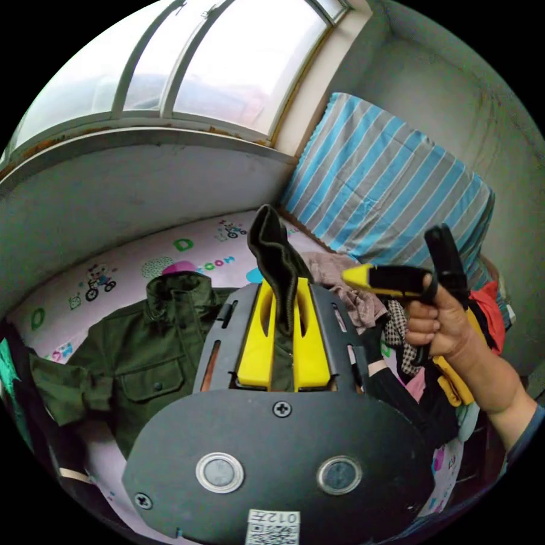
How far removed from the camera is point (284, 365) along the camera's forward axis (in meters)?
0.425

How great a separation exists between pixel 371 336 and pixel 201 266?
689mm

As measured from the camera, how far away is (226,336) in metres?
0.076

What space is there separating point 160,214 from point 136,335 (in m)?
0.517

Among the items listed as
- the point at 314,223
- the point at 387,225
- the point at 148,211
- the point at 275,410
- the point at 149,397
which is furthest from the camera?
the point at 314,223

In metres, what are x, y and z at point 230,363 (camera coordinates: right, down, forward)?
(-0.018, 0.038, 0.064)

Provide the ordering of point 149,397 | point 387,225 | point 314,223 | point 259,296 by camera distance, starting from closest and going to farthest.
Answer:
point 259,296 → point 149,397 → point 387,225 → point 314,223

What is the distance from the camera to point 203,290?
0.461 metres

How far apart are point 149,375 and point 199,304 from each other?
23.4 centimetres

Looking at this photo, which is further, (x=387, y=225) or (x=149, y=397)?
(x=387, y=225)

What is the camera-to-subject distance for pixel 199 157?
572 millimetres

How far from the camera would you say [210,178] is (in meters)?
0.701

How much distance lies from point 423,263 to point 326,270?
1.924 feet

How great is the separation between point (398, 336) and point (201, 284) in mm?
836

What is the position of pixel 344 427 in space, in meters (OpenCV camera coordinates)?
(0.023, 0.050, 0.037)

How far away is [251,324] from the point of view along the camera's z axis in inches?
3.27

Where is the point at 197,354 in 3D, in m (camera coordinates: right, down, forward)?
(-0.188, 0.199, 0.366)

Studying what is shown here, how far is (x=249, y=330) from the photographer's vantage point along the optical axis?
79 mm

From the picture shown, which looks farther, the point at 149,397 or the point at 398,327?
the point at 398,327

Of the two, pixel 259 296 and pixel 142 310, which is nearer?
pixel 259 296

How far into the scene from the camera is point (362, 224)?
0.857m

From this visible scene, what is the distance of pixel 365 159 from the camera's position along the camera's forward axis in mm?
733

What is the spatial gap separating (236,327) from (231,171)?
2.907ft
